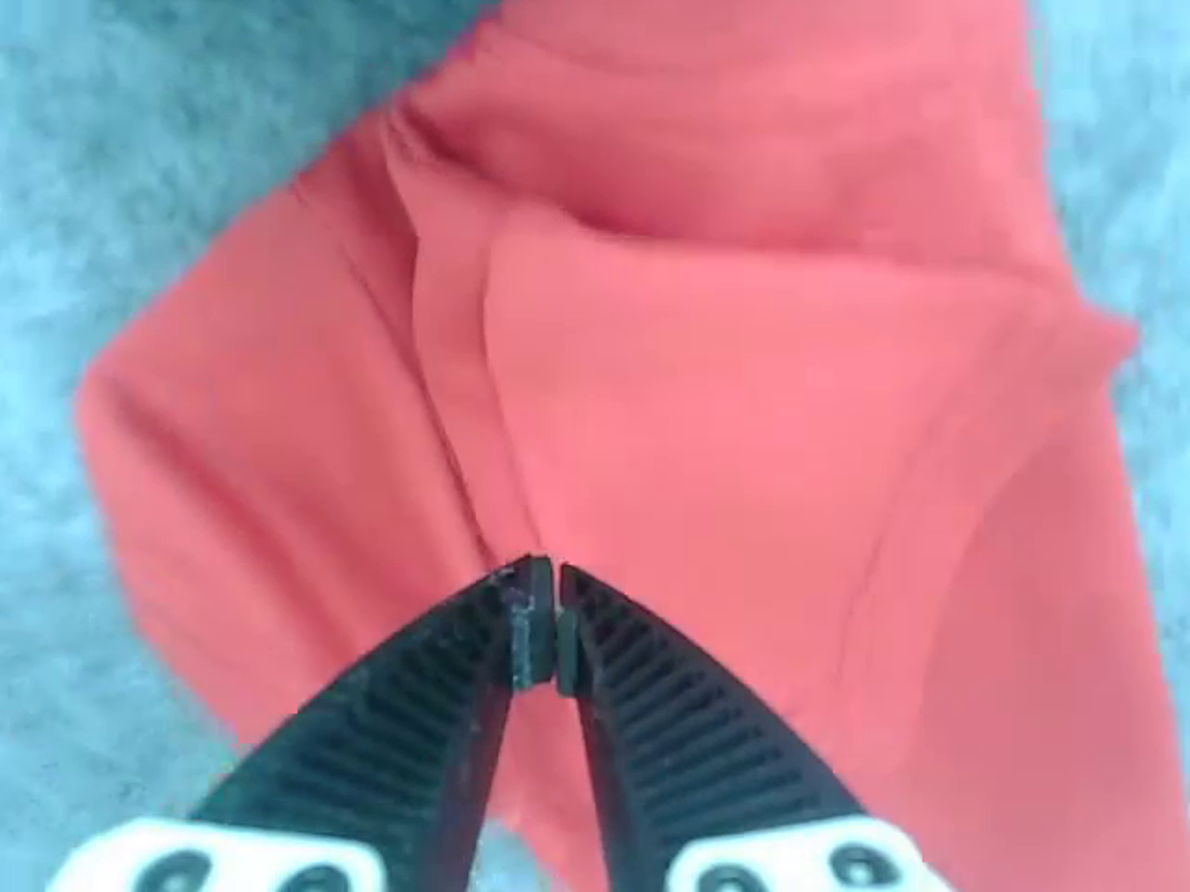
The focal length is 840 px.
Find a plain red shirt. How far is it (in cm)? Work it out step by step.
Position in the image: (744, 372)
Edge pixels: (86, 446), (1114, 446)
Size in the image = 1114 - 86 = 1028 px
True size ≈ 20.4 cm
Depth = focal length * true size / size in the image = 840 * 20.4 / 1028 = 16.7 cm
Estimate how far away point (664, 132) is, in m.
0.151
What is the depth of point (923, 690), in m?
0.195
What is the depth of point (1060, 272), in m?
0.161
